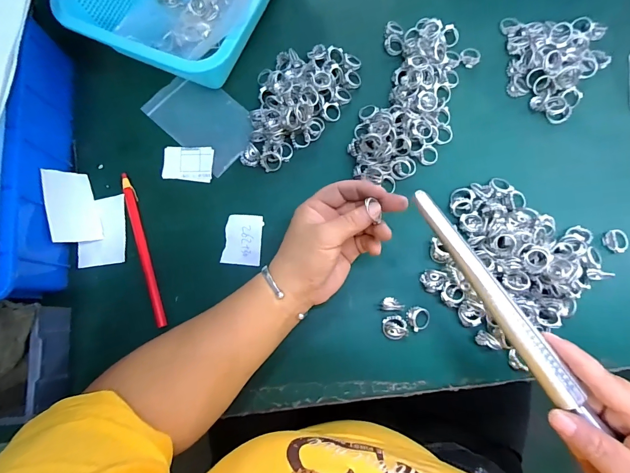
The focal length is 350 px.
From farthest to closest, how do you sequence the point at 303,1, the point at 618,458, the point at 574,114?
the point at 303,1, the point at 574,114, the point at 618,458

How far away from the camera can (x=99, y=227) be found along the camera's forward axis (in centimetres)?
37.4

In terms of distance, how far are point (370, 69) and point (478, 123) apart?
5.42 inches

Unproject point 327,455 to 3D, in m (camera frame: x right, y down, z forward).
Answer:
(0.010, 0.163, 0.261)

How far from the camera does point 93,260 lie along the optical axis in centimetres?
36.9

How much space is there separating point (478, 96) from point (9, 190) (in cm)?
47.2

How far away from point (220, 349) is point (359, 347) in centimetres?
13.5

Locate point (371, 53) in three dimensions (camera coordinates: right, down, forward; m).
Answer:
(0.067, -0.217, 0.415)

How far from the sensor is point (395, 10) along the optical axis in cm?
42.8

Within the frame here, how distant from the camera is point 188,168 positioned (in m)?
0.385

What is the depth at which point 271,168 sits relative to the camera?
38.0cm

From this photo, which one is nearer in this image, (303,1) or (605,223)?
(605,223)

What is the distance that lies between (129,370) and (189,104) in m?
0.283

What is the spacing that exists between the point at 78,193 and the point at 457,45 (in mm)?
456

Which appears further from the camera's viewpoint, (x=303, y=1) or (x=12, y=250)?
(x=303, y=1)

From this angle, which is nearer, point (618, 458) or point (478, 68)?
point (618, 458)

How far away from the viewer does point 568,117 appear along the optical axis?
1.272 ft

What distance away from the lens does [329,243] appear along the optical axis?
28.2cm

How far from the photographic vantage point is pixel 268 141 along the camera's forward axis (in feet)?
1.246

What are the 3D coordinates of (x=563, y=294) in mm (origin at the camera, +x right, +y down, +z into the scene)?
(238, 55, 335)

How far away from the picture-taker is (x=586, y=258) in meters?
0.347

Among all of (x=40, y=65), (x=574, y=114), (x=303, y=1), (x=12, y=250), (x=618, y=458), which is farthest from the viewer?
(x=303, y=1)

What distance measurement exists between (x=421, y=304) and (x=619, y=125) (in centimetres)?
30.1
